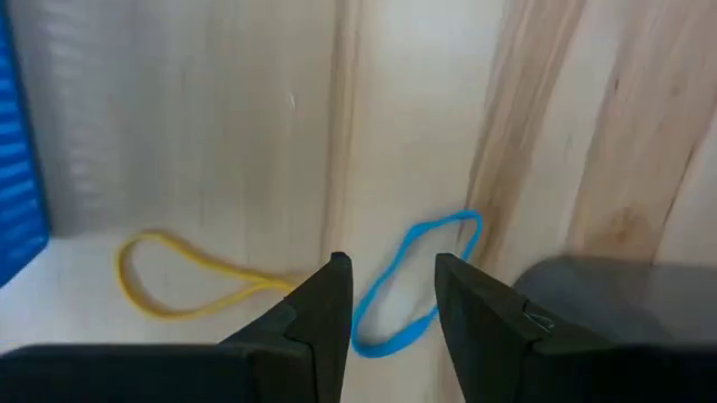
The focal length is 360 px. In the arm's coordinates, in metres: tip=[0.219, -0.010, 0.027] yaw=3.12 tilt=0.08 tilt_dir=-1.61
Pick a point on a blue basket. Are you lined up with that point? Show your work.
Blue basket: at (24, 222)
Where the gripper would land: (387, 227)
Error right in the picture ≈ -0.132 m
Error up in the picture ≈ 0.007 m
Picture right, in the arm's axes = (cos(yaw), sin(yaw)) = (cos(3.12), sin(3.12)) = (-1.000, 0.022)
Picture up, in the arm's axes = (-sin(yaw), cos(yaw)) = (-0.022, -1.000)
Move = error right × picture right + error up × picture up = -0.132 × (-1.000, 0.022) + 0.007 × (-0.022, -1.000) = (0.132, -0.010) m
Target = tip + move = (0.219, -0.010) + (0.132, -0.010) = (0.351, -0.020) m
Distance to move = √(0.132² + (-0.010)²) = 0.132 m
Lined up (within 0.02 m)? 0.132 ≥ 0.02, so no
